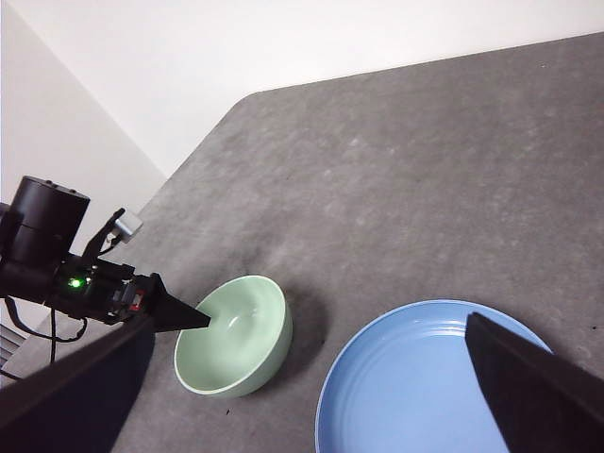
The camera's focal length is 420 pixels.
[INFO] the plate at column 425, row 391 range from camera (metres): 0.37
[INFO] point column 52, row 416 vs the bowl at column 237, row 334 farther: bowl at column 237, row 334
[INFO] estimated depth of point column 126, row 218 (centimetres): 45
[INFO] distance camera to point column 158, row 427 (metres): 0.48
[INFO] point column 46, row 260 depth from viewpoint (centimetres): 40
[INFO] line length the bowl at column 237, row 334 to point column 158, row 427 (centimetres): 13
